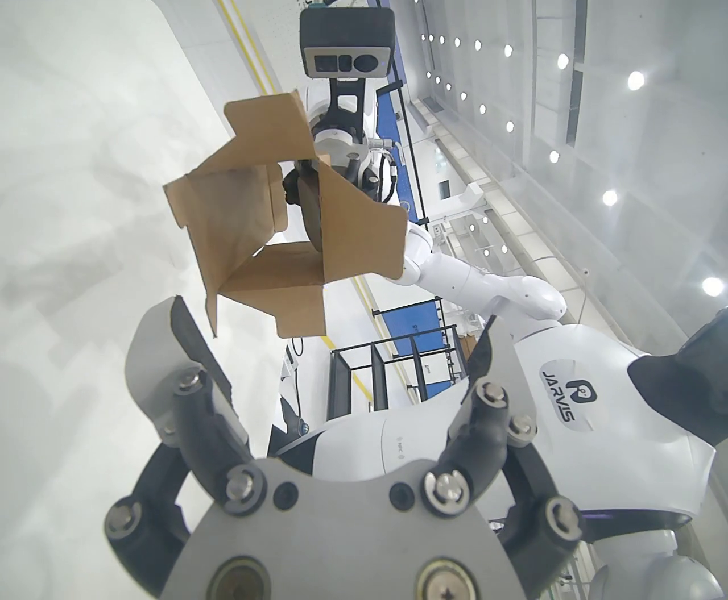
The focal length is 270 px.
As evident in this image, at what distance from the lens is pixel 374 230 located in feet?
0.456

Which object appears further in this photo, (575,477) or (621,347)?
(621,347)

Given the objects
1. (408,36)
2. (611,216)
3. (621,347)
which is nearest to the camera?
(621,347)

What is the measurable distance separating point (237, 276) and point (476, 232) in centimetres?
649.4

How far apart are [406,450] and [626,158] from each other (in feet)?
16.360

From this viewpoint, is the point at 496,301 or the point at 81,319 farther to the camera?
the point at 496,301

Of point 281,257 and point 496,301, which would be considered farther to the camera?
point 496,301

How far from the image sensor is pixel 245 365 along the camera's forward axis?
450 mm

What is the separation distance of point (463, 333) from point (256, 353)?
6.248ft

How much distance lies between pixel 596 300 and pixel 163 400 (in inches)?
233.50

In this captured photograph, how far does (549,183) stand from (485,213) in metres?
1.328

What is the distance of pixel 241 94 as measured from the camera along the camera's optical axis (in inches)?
77.14

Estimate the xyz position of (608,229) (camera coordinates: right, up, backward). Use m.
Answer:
(3.884, 1.127, -3.827)

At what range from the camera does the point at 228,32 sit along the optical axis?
198.1 centimetres

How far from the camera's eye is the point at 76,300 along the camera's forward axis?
229 millimetres

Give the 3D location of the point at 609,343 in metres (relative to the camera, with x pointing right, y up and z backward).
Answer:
(0.400, -0.059, -0.393)

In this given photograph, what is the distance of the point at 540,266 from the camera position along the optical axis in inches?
192.13

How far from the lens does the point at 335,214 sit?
0.149 m

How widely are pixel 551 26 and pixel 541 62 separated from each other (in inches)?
19.31

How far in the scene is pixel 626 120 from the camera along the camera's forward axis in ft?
10.053

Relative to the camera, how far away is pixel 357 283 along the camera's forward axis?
386.6 cm

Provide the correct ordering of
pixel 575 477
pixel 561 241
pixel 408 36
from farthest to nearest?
pixel 408 36 > pixel 561 241 > pixel 575 477

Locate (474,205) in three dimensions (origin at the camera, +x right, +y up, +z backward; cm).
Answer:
(272.2, 213.1, -578.8)
